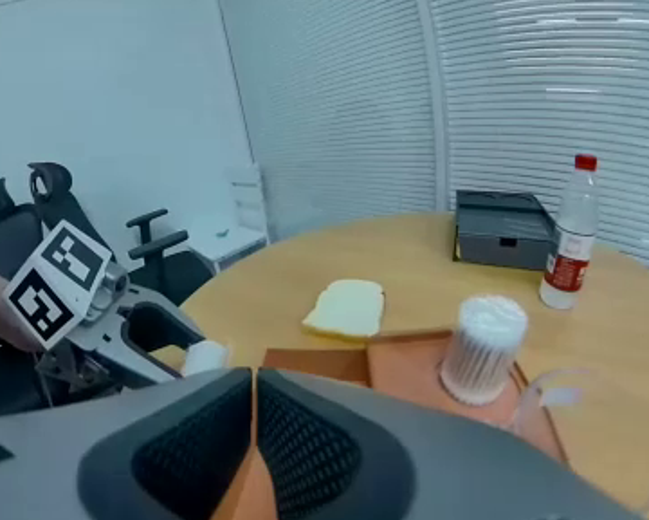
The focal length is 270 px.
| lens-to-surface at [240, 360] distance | 36 cm |
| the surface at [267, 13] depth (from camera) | 96 cm |
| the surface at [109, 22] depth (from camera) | 87 cm |
